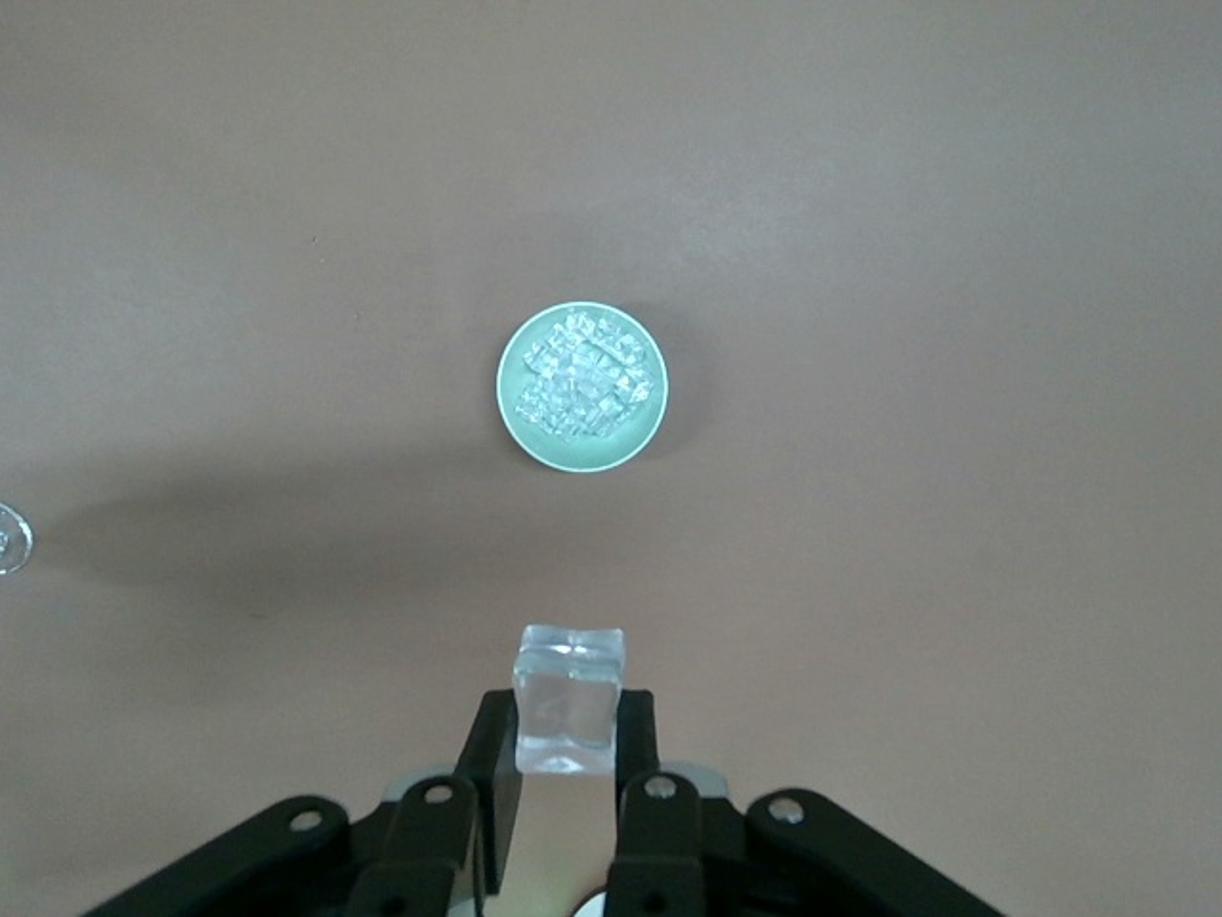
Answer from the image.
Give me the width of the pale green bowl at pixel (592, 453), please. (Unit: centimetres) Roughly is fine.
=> 14 centimetres
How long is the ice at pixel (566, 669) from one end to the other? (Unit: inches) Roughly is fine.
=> 1 inch
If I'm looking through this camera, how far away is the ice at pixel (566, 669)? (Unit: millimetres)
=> 157 millimetres
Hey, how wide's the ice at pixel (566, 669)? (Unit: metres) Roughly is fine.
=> 0.02 metres
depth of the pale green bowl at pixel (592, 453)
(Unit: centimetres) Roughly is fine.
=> 61 centimetres
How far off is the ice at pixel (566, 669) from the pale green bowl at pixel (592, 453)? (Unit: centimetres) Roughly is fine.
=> 46 centimetres
